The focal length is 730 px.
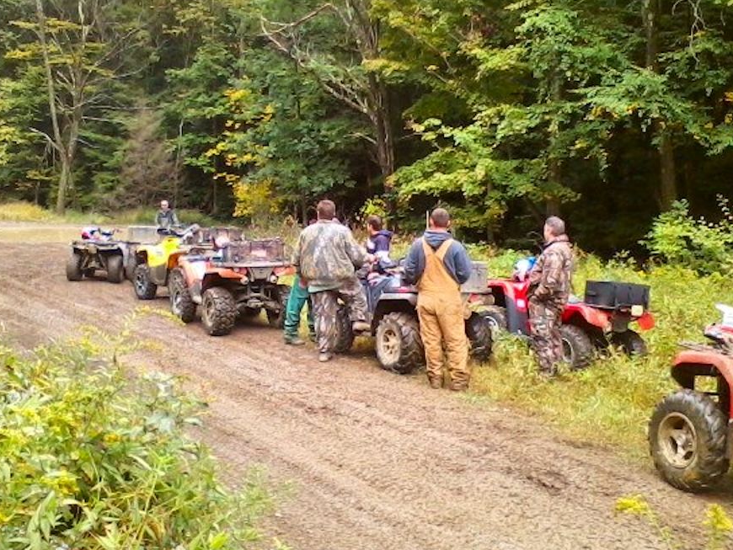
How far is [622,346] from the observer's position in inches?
278

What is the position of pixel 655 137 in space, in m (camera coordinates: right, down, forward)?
(5.16, -2.45, 13.11)

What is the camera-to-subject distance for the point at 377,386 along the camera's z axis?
6911 millimetres

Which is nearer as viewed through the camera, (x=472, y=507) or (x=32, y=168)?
(x=472, y=507)

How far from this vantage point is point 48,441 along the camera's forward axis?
334 centimetres

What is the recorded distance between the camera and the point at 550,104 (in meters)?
13.9

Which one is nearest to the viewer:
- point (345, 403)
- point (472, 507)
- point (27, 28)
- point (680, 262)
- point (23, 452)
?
point (23, 452)

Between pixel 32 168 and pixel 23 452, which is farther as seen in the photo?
pixel 32 168

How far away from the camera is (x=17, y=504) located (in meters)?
3.04

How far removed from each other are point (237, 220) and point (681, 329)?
22.3 meters

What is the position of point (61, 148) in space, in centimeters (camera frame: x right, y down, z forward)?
(-1315, -546, 3144)

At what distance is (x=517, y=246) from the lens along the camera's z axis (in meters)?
18.1

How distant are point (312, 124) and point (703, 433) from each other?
1891 cm

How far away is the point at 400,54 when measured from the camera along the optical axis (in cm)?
1902

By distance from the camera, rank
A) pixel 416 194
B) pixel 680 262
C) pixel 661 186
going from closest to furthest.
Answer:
pixel 680 262 < pixel 661 186 < pixel 416 194

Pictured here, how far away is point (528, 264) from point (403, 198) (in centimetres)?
992

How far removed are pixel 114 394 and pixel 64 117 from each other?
107ft

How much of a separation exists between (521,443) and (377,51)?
16.5 metres

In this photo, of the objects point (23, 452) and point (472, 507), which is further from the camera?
point (472, 507)

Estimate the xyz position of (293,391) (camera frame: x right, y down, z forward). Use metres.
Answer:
(-0.67, 1.06, 6.69)

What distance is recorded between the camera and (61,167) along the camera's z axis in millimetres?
32766

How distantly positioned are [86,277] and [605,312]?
1028 centimetres

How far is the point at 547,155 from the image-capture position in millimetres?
15099
